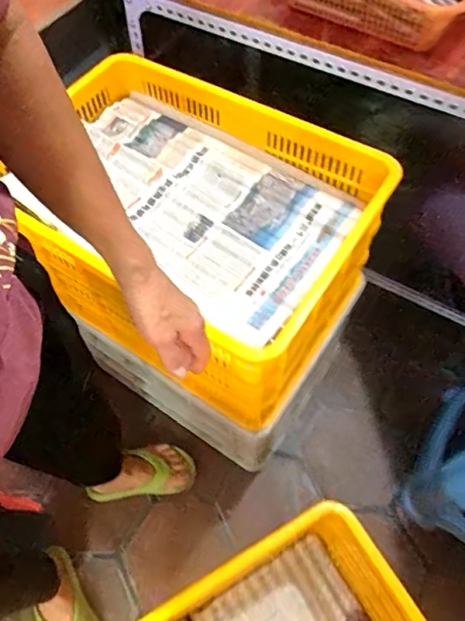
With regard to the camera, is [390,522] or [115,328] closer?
[115,328]

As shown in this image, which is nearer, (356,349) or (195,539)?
(195,539)

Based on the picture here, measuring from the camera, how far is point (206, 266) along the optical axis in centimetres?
77.3

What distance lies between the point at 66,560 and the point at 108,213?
2.953 ft

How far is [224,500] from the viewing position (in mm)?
1090

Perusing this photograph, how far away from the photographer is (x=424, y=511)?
1012 mm

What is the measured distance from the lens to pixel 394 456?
3.673 ft

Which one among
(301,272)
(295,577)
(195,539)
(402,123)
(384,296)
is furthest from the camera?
(384,296)

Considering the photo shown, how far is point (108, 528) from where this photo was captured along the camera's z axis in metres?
1.08

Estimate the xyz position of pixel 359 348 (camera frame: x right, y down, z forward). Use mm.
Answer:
(319, 95, 1229)

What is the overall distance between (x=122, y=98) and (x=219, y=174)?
29.0 centimetres

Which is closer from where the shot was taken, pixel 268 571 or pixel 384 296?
pixel 268 571

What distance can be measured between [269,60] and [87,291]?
0.56 meters

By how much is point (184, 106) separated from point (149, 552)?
3.041ft

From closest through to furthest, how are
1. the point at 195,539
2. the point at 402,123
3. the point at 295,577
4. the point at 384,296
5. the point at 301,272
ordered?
the point at 301,272
the point at 402,123
the point at 295,577
the point at 195,539
the point at 384,296

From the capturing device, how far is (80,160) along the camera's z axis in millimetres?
373

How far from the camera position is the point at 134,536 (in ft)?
3.51

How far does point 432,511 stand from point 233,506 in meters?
0.41

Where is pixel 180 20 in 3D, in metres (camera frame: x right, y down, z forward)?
(-0.104, -0.585, 0.963)

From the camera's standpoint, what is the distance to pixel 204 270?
0.77m

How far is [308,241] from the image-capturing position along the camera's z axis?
0.79 m

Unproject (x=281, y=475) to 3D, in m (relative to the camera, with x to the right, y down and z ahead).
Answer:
(0.113, 0.379, 1.133)

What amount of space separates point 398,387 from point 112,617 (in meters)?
0.79
